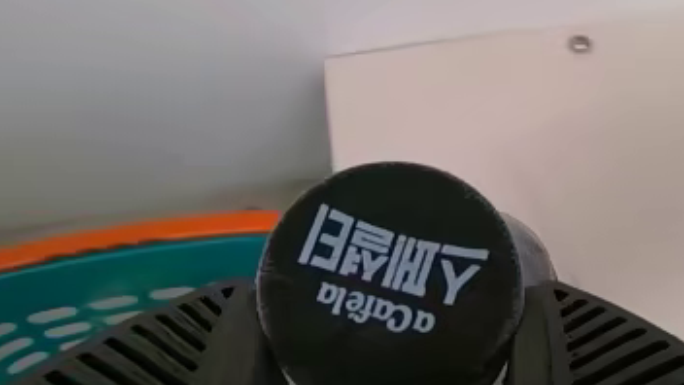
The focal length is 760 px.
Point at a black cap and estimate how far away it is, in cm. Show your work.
Location: (391, 279)
Opposite edges: (259, 297), (521, 297)
Span in the image = 521 - 259 = 262 px
Actual span ≈ 3.8 cm
Depth = focal length · actual span / span in the image = 760 · 3.8 / 262 = 11.0 cm
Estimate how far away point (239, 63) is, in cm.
49.1
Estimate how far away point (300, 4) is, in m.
0.46
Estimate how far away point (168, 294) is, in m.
0.44
